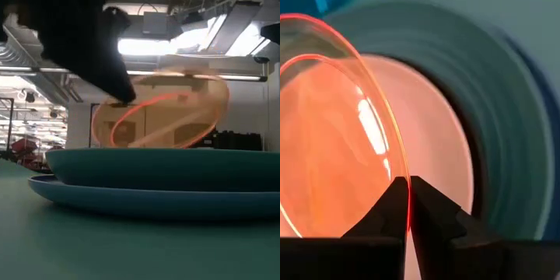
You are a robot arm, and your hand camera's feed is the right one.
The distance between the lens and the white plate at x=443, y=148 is 6.4 inches.
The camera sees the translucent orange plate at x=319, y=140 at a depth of 5.5 inches.
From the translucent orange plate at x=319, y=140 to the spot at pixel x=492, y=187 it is 4.1 inches.
